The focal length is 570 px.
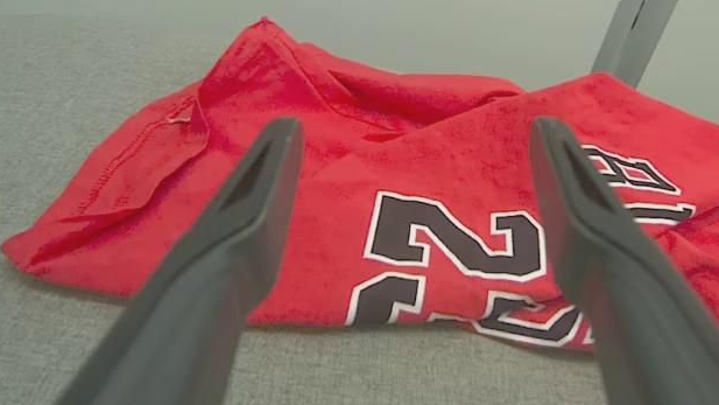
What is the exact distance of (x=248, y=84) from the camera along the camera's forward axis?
346mm

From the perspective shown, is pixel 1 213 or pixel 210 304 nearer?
pixel 210 304

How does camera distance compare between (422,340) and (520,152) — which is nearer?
(422,340)

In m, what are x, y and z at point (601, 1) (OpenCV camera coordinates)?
(0.319, -0.261, 0.701)

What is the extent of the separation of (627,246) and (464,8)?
2.299ft

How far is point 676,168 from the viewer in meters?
0.279

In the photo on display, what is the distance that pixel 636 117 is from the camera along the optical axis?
0.295 m

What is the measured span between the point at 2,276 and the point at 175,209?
0.231 ft

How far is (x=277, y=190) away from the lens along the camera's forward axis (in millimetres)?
91

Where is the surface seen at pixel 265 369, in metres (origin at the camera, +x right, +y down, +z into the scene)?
(-0.035, 0.062, 0.232)

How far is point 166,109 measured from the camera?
33.0cm

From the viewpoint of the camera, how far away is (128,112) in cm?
34.3

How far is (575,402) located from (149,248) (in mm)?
185

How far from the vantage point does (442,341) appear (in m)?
0.251

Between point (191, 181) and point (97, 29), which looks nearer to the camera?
point (191, 181)

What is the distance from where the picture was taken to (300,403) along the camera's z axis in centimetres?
22.5

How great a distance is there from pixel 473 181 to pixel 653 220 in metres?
0.087

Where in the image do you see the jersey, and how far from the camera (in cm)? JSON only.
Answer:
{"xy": [409, 217], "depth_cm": 27.7}
